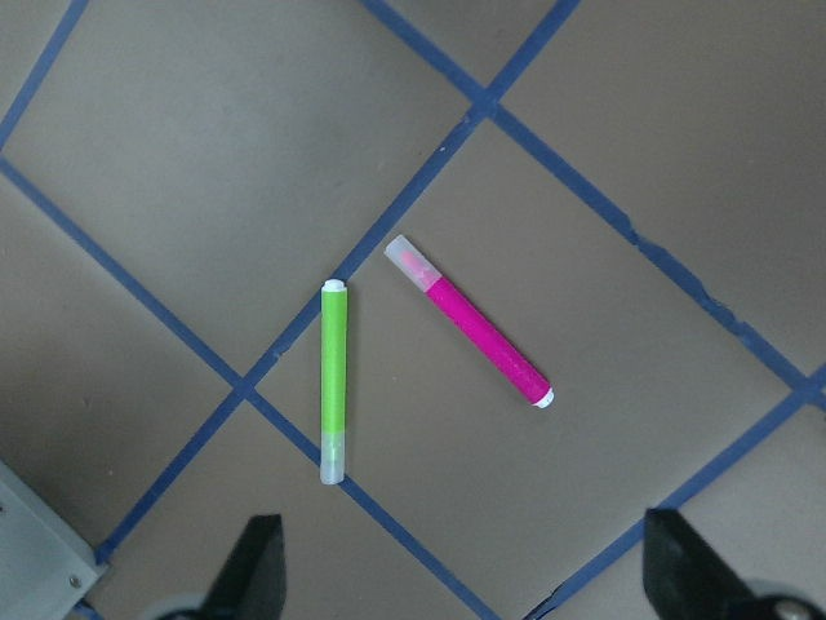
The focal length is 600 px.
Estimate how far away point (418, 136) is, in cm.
35.1
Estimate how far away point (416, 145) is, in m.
0.352
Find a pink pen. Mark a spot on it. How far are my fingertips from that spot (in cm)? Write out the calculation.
Where the fingertips would meet: at (459, 526), depth: about 16.0 cm
Pink pen: at (405, 257), depth: about 35.6 cm
Ahead = object depth - fingertip depth = 35.6 - 16.0 = 19.6 cm
Right of the fingertips: about -1.8 cm
Down from the fingertips: about -8.9 cm
Total distance = sqrt(ahead^2 + right^2 + down^2) = sqrt(19.6^2 + (-1.8)^2 + (-8.9)^2) = 21.6 cm
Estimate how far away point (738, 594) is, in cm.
10.9
